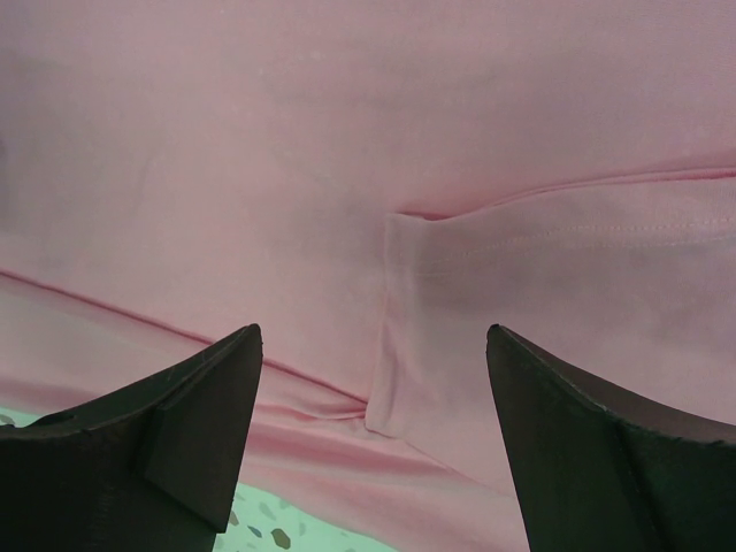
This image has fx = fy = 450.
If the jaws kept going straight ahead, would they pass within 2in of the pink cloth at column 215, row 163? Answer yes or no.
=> no
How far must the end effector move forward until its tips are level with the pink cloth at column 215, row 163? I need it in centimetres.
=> roughly 10cm
